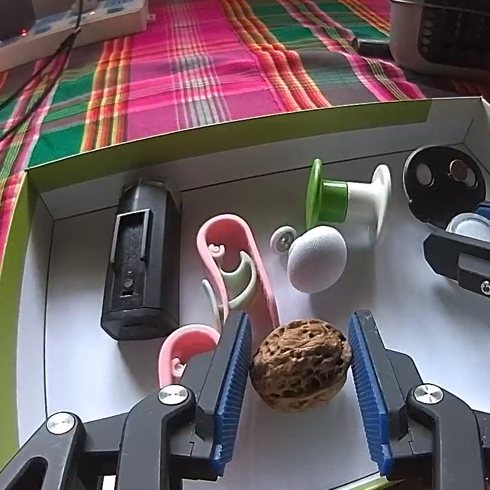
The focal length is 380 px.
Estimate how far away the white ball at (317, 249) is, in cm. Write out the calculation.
Real size ≈ 2.5 cm
Opposite edges: (317, 226), (317, 292)
Apparent size = 292 - 226 = 66 px
Depth = focal length * real size / apparent size = 380 * 2.5 / 66 = 14.4 cm
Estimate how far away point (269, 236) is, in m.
0.16
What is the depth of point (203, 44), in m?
0.29
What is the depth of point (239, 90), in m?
0.24
